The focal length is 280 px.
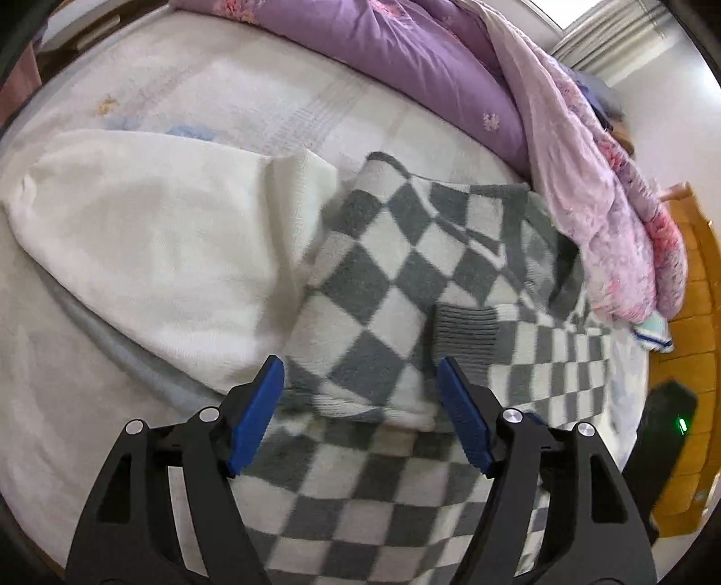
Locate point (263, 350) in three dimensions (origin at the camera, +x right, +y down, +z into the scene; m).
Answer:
(-0.072, 0.044, 0.190)

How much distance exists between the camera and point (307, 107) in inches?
11.06

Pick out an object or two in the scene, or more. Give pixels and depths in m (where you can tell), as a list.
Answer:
- bed [189, 86]: 0.224 m
- purple quilt [388, 50]
- grey-and-white checked sweater [388, 288]: 0.220 m
- white garment [149, 243]: 0.171 m
- pink floral blanket [600, 194]

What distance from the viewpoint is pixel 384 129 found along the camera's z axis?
0.32 meters

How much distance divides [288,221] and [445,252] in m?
0.15

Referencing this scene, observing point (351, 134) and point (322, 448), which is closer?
point (322, 448)

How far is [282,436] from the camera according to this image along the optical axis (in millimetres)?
181

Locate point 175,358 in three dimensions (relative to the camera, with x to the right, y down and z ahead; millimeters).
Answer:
(-133, 49, 160)

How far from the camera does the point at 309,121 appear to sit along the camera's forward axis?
277mm

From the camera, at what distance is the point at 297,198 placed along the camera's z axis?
222mm

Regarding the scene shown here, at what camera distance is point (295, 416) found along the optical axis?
0.620ft

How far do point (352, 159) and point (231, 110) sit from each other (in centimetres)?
15.8

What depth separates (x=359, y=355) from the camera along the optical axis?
0.659 ft

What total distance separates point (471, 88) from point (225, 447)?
1.775 ft

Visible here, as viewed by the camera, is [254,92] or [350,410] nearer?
[350,410]

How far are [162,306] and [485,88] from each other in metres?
0.56

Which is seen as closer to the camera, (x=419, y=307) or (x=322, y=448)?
(x=322, y=448)

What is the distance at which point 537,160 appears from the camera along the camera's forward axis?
405mm
